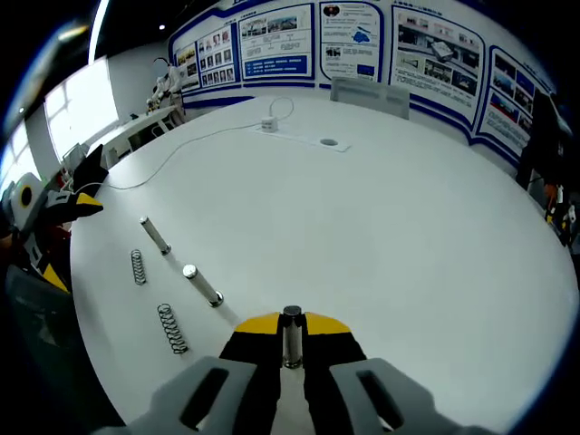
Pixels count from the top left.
Operator: Tell me if point column 361, row 199 is farther away than point column 304, row 275.
Robot: yes
Operator: Tell me if point column 220, row 166 is farther away than point column 222, row 196.
Robot: yes
Operator: Tell me if point column 365, row 187 is farther away than point column 325, row 96.
Robot: no
Operator: Guess how far point column 320, row 130 is from the lens. In mm, please. Digits only.
Robot: 478
Operator: From point column 304, row 275, how far is point column 320, row 130? In mm, please. Digits only.
Robot: 431
Operator: Point column 222, row 196 and point column 365, row 187: distance? In mm, please. Digits only.
Robot: 226
